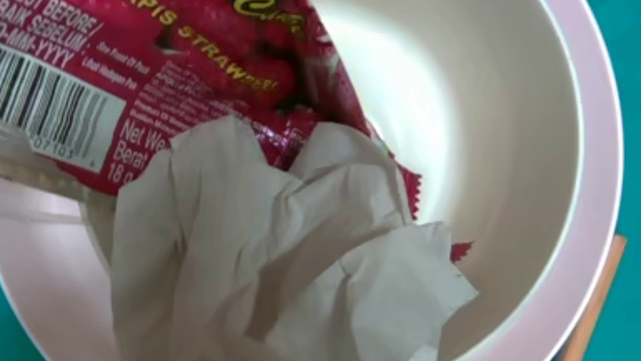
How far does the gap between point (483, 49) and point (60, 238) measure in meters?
0.135

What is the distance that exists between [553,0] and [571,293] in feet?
0.277

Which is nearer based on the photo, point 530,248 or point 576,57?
point 530,248

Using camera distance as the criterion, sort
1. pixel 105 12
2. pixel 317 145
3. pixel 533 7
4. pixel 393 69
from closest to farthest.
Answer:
1. pixel 105 12
2. pixel 317 145
3. pixel 533 7
4. pixel 393 69

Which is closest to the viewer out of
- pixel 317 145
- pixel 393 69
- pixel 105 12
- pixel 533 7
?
pixel 105 12

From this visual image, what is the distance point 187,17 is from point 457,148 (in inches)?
3.88

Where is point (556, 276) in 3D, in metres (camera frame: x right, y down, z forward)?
(0.070, 0.029, 0.164)

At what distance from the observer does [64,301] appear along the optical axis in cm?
15.2

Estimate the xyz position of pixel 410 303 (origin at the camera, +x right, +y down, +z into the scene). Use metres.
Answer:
(0.015, 0.021, 0.090)

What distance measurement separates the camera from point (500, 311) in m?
0.139

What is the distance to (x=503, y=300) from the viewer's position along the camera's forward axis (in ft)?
0.460

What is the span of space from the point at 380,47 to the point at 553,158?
6.2cm

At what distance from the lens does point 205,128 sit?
0.380ft

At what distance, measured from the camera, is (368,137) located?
127 mm

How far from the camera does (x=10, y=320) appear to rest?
0.531 ft

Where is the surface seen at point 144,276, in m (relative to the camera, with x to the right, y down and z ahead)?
(-0.037, 0.020, 0.109)

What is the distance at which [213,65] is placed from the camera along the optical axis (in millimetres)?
114

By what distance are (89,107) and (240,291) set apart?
0.153 feet

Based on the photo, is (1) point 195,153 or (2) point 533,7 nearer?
(1) point 195,153

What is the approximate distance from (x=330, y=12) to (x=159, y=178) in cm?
8.5

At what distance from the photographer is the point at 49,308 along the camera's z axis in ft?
0.486

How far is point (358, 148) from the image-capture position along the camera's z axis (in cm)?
12.0

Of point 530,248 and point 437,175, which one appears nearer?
point 530,248
